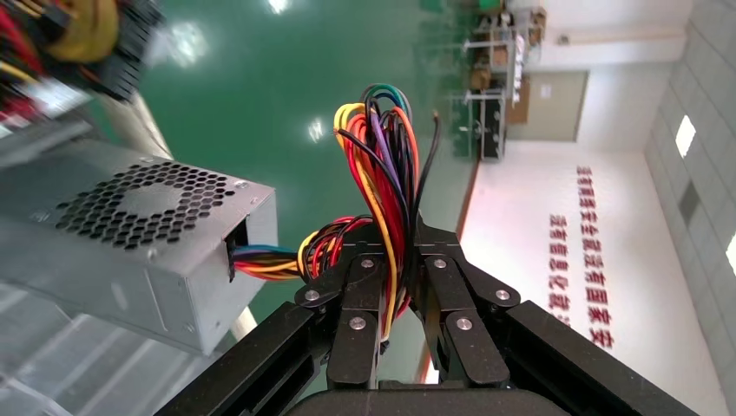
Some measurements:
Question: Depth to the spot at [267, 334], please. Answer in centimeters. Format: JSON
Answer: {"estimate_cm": 8.9}

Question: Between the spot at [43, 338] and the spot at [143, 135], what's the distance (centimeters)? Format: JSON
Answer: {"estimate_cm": 17.9}

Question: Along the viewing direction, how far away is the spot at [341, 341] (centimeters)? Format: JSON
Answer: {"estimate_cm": 8.5}

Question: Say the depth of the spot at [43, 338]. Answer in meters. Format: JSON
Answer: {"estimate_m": 0.296}

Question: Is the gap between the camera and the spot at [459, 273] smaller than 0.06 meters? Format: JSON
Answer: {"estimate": false}

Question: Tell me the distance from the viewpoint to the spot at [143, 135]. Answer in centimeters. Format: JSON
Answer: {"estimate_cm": 29.5}

